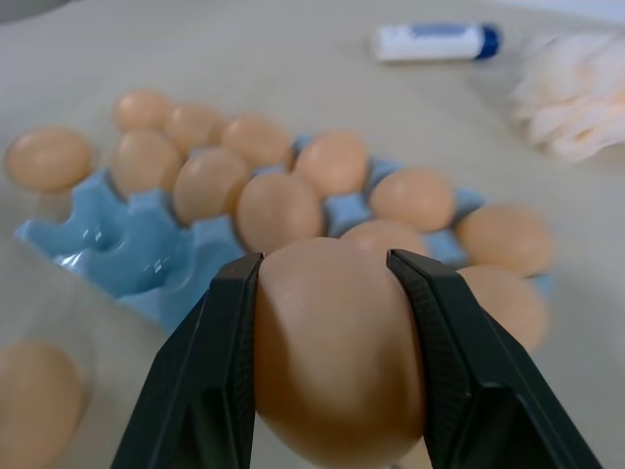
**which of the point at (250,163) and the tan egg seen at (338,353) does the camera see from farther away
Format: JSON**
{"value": "point at (250,163)"}

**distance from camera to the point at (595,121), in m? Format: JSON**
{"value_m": 0.300}

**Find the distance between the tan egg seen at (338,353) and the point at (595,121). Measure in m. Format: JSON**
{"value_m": 0.336}

